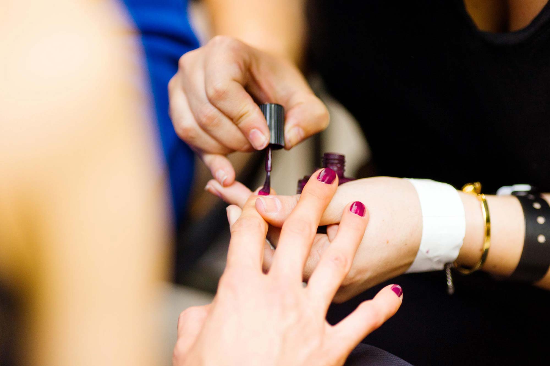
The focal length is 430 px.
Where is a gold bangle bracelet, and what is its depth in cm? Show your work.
Position in the image: (487, 221)
Edge pixels: (475, 271), (479, 183)
Size in pixels = sqrt((479 - 475)**2 + (271 - 183)**2) = 88 px
True size ~ 6.6 cm
Depth = focal length * true size / size in pixels = 430 * 6.6 / 88 = 32.2 cm
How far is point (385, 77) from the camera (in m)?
0.410
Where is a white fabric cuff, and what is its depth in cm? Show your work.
Position in the image: (438, 225)
Edge pixels: (436, 269), (439, 182)
Size in pixels = sqrt((439 - 436)**2 + (269 - 182)**2) = 87 px
True size ~ 6.2 cm
Depth = focal length * true size / size in pixels = 430 * 6.2 / 87 = 30.6 cm
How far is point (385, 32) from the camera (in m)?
0.386
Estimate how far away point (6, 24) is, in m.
0.300
